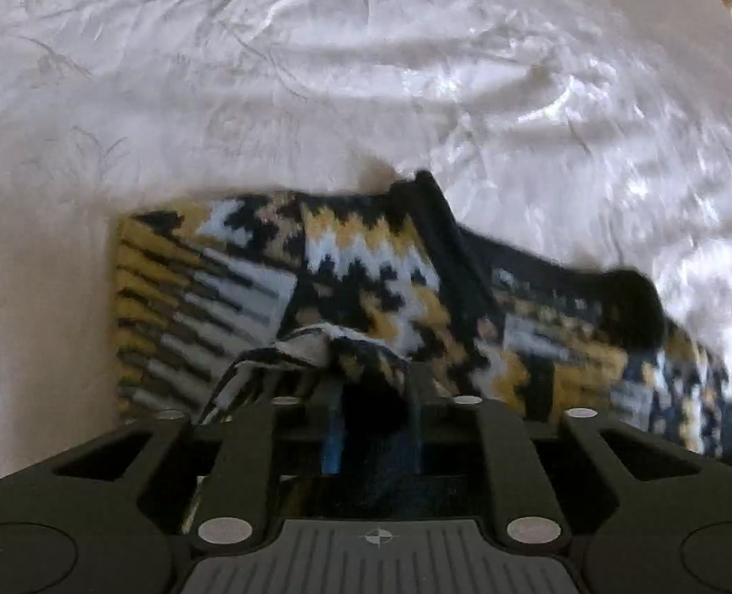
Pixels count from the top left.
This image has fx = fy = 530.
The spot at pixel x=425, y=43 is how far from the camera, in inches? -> 14.7 inches.
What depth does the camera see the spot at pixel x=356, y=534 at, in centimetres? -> 6.3 centimetres.
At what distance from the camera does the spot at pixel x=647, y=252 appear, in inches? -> 13.9 inches.
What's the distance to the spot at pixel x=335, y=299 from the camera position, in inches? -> 9.1 inches.
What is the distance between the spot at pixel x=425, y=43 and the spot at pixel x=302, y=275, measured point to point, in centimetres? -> 24.9 centimetres.
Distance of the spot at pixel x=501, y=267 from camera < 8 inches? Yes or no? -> No.
